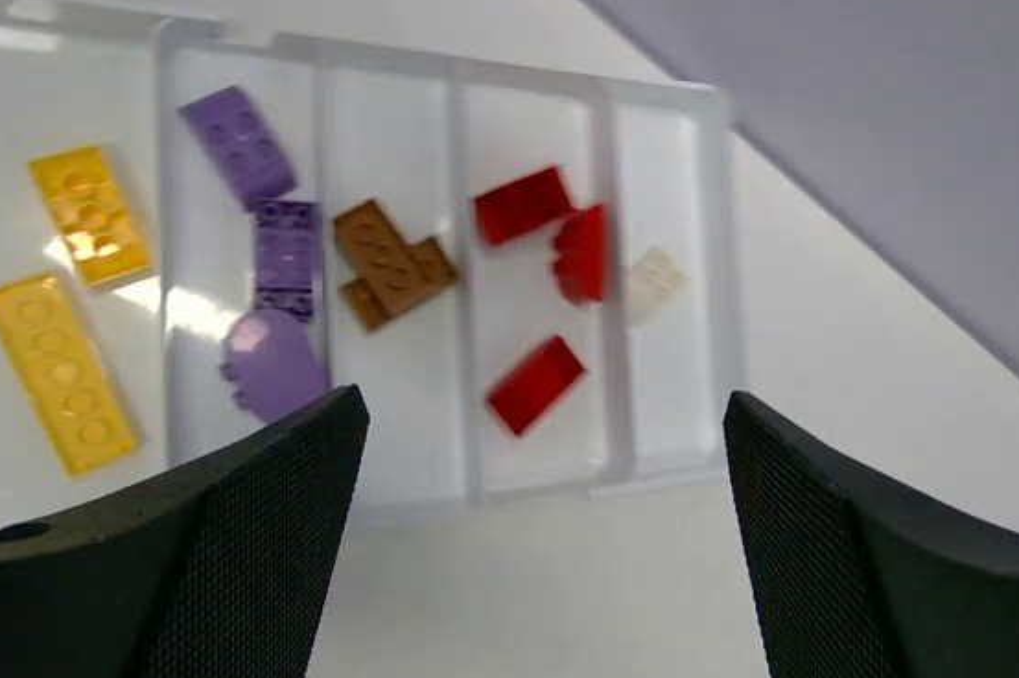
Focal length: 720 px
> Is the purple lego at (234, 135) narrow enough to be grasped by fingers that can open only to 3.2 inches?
yes
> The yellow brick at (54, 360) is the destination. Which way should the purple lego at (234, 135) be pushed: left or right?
left
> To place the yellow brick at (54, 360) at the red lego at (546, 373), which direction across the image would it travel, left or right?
right
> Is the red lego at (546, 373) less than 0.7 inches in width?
no
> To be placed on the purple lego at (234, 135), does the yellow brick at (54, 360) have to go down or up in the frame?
up
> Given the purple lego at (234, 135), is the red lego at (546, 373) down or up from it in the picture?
down
